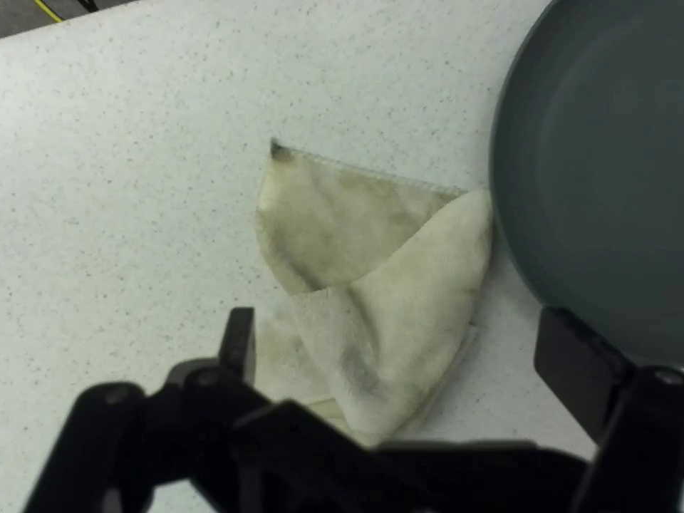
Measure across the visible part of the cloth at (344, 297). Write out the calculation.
Actual size ≈ 12.1 cm
Endpoints: (277, 281), (470, 328)
Size in pixels = √((470 − 277)² + (328 − 281)²) = 199 px
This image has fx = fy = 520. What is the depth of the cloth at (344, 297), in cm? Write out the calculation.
Distance from the camera = focal length × actual size / size in pixels = 520 × 12.1 / 199 = 31.6 cm
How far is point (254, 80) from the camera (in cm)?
31.6
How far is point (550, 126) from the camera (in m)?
0.311
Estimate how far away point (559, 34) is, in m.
0.292
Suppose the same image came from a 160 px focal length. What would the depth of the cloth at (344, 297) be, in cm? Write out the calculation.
Distance from the camera = focal length × actual size / size in pixels = 160 × 12.1 / 199 = 9.7 cm
